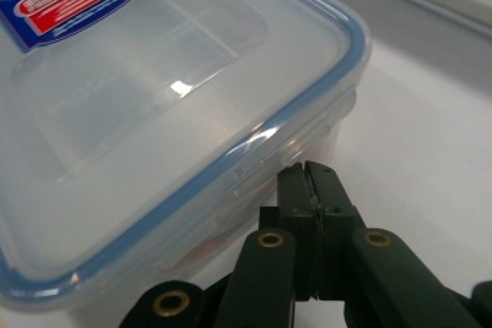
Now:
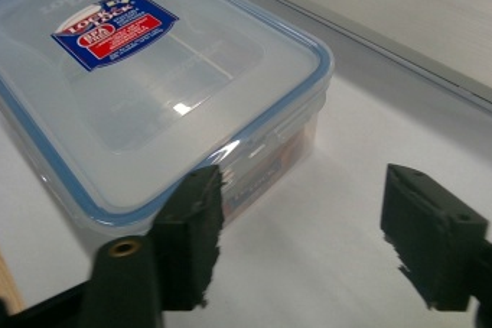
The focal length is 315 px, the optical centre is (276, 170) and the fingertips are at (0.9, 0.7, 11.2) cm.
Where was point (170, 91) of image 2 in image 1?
[155, 70]
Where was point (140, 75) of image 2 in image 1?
[112, 49]
